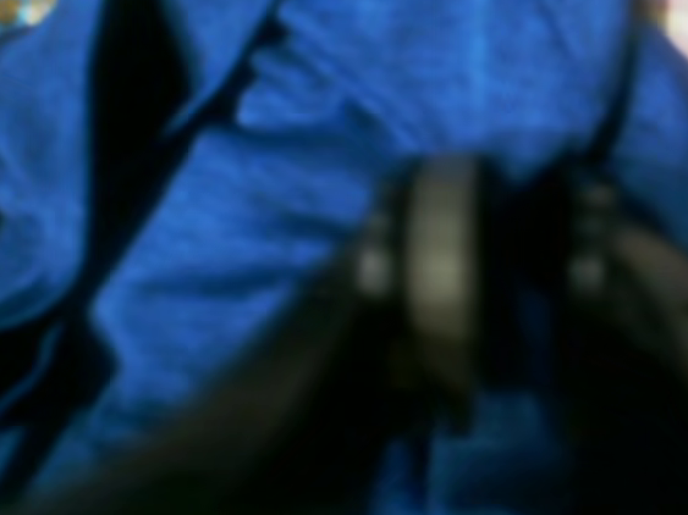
Could you estimate how far the surface at (620,65) is from the camera in mm? A rough figure will do.

100

Depth to the surface at (362,27), please. Measure in mm. A rough figure will do.

125

So how far away from us is the surface at (508,75) in this picture in mm? A rough figure will do.

108

Camera distance of the surface at (354,43) in mm? A rough figure will do.

126

